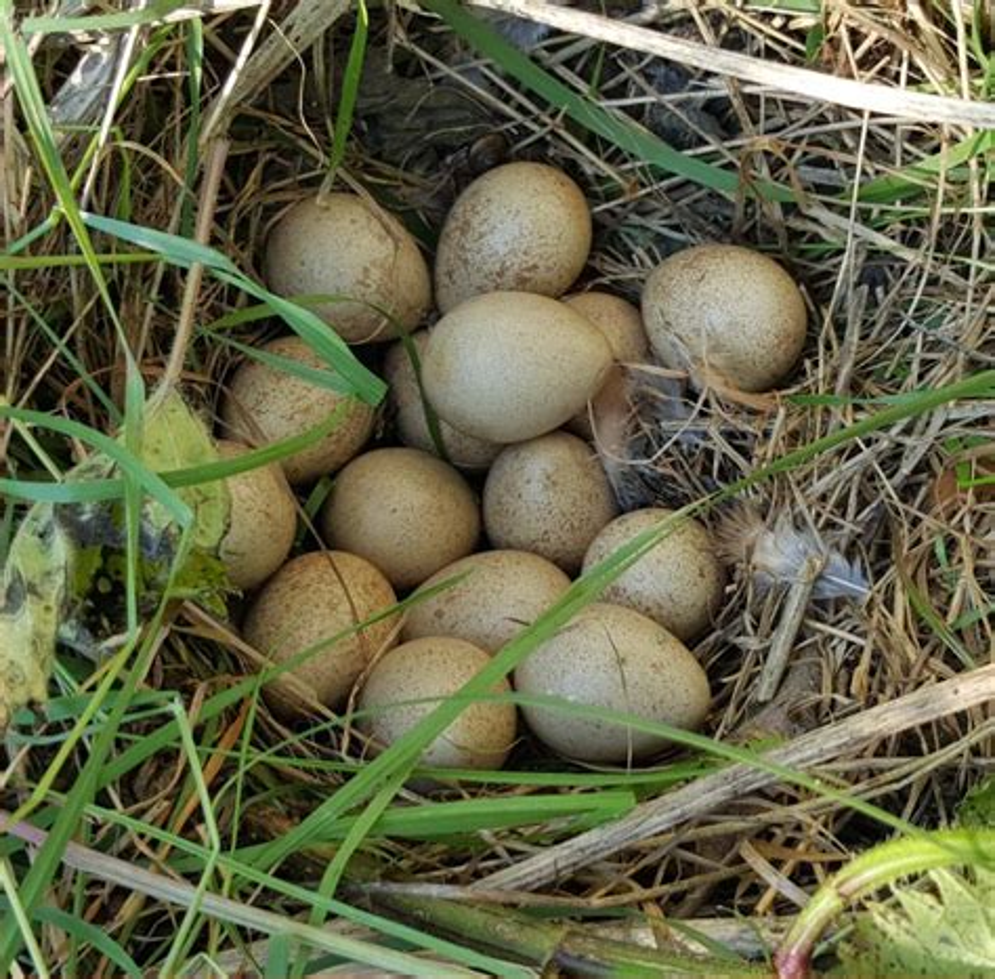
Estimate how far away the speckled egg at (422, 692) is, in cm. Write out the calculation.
Edge pixels: (357, 706), (515, 706)
Physical size ≈ 3.4 cm
Size in the image = 515 − 357 = 158 px
Focal length ≈ 1610 px
Depth = focal length × physical size ÷ size in the image = 1610 × 3.4 ÷ 158 = 34.6 cm
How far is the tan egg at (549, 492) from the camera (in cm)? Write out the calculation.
Edge pixels: (564, 431), (565, 569)
Physical size ≈ 3.4 cm
Size in the image = √((565 − 564)² + (569 − 431)²) = 138 px
Depth = focal length × physical size ÷ size in the image = 1610 × 3.4 ÷ 138 = 39.7 cm
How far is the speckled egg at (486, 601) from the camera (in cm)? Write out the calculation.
Edge pixels: (407, 640), (520, 550)
Physical size ≈ 3.4 cm
Size in the image = √((520 − 407)² + (640 − 550)²) = 144 px
Depth = focal length × physical size ÷ size in the image = 1610 × 3.4 ÷ 144 = 38.0 cm
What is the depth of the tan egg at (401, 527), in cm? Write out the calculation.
Edge pixels: (323, 518), (480, 518)
Physical size ≈ 3.8 cm
Size in the image = 480 − 323 = 157 px
Depth = focal length × physical size ÷ size in the image = 1610 × 3.8 ÷ 157 = 39.0 cm
